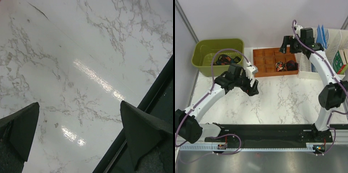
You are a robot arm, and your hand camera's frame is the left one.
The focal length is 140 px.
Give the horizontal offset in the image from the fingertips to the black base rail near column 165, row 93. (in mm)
225 mm to the right
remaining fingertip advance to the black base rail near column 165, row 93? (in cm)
14.1 cm
